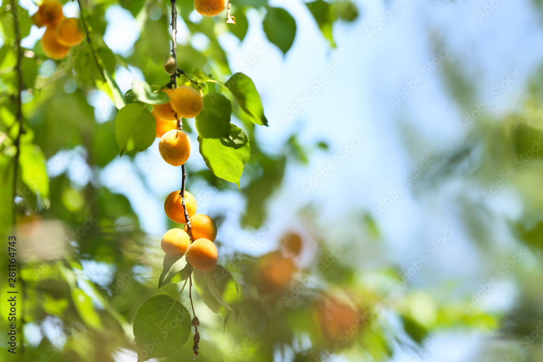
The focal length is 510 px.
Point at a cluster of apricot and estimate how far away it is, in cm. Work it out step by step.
Position in the image: (173, 203)
Edge pixels: (171, 89), (194, 268)
Span in pixels = sqrt((194 - 171)**2 + (268 - 89)**2) = 180 px
Actual span ~ 18.3 cm
Distance = focal length * actual span / span in pixels = 510 * 18.3 / 180 = 51.9 cm
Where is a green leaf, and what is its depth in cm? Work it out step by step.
Position in the image: (218, 291)
Edge pixels: (205, 271), (237, 322)
Span in pixels = sqrt((237 - 205)**2 + (322 - 271)**2) = 60 px
Actual span ~ 6.0 cm
Distance = focal length * actual span / span in pixels = 510 * 6.0 / 60 = 51.0 cm
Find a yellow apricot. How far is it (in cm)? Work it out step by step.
Position in the image: (175, 147)
Edge pixels: (172, 129), (178, 165)
Span in pixels = sqrt((178 - 172)**2 + (165 - 129)**2) = 36 px
Actual span ~ 3.7 cm
Distance = focal length * actual span / span in pixels = 510 * 3.7 / 36 = 52.4 cm
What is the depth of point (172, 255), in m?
0.512
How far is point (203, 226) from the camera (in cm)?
53.7
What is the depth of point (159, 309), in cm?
51.9
